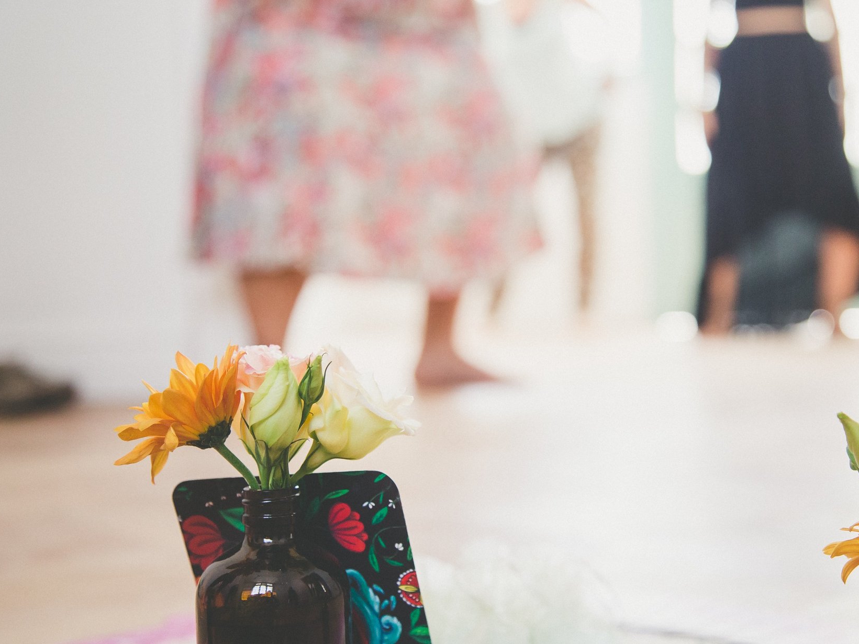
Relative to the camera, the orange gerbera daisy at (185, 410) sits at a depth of 83.9cm.
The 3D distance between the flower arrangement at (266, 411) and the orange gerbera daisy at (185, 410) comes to 4.8cm.
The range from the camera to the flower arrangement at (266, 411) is 82.7cm.
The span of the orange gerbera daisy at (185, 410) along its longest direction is 8.9cm.
